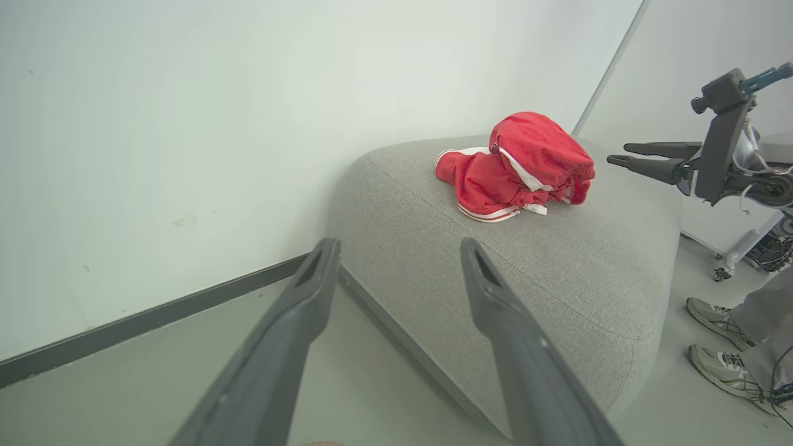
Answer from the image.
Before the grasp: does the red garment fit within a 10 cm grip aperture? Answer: No.
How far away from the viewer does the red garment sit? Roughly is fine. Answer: About 38 cm.
